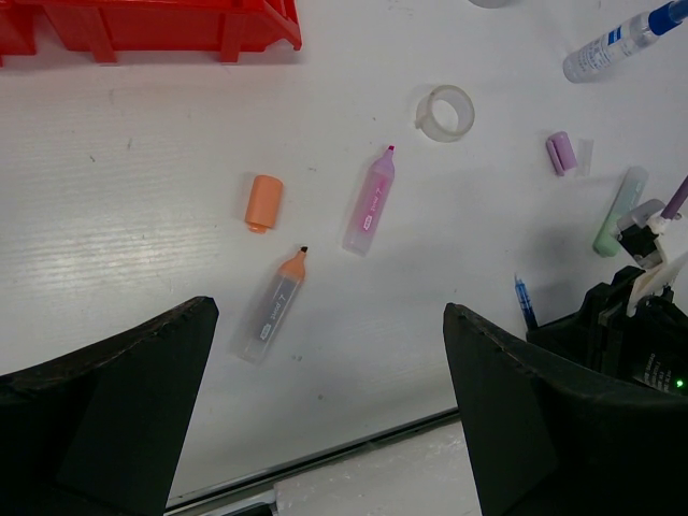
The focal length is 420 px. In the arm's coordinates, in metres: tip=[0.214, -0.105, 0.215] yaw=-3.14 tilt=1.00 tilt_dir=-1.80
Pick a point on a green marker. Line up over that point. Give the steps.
Green marker: pixel (605, 246)
Where the gripper would land: (250, 300)
Error right in the image ≈ 0.378 m
Error up in the image ≈ 0.059 m
Image right, in the arm's axes = (cos(yaw), sin(yaw)) = (cos(-3.14), sin(-3.14)) = (-1.000, -0.002)
Image up, in the arm's axes = (-sin(yaw), cos(yaw)) = (0.002, -1.000)
Move = error right * image right + error up * image up = 0.378 * (-1.000, -0.002) + 0.059 * (0.002, -1.000) = (-0.378, -0.060) m
Goal = tip + move = (0.214, -0.105) + (-0.378, -0.060) = (-0.164, -0.165) m
Length of the move = sqrt((-0.378)^2 + (-0.060)^2) = 0.383 m
Lined up to begin with (within 0.02 m)? 0.383 >= 0.02, so no
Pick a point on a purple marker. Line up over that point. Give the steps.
Purple marker: pixel (363, 223)
Where the gripper would land: (250, 300)
Error right in the image ≈ 0.094 m
Error up in the image ≈ 0.067 m
Image right, in the arm's axes = (cos(yaw), sin(yaw)) = (cos(-3.14), sin(-3.14)) = (-1.000, -0.002)
Image up, in the arm's axes = (-sin(yaw), cos(yaw)) = (0.002, -1.000)
Move = error right * image right + error up * image up = 0.094 * (-1.000, -0.002) + 0.067 * (0.002, -1.000) = (-0.094, -0.067) m
Goal = tip + move = (0.214, -0.105) + (-0.094, -0.067) = (0.120, -0.172) m
Length of the move = sqrt((-0.094)^2 + (-0.067)^2) = 0.115 m
Lined up to begin with (within 0.02 m)? 0.115 >= 0.02, so no
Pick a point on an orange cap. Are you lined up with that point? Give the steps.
Orange cap: pixel (266, 192)
Where the gripper would land: (250, 300)
Error right in the image ≈ 0.008 m
Error up in the image ≈ 0.085 m
Image right, in the arm's axes = (cos(yaw), sin(yaw)) = (cos(-3.14), sin(-3.14)) = (-1.000, -0.002)
Image up, in the arm's axes = (-sin(yaw), cos(yaw)) = (0.002, -1.000)
Move = error right * image right + error up * image up = 0.008 * (-1.000, -0.002) + 0.085 * (0.002, -1.000) = (-0.008, -0.085) m
Goal = tip + move = (0.214, -0.105) + (-0.008, -0.085) = (0.206, -0.190) m
Length of the move = sqrt((-0.008)^2 + (-0.085)^2) = 0.085 m
Lined up (within 0.02 m)? 0.085 >= 0.02, so no
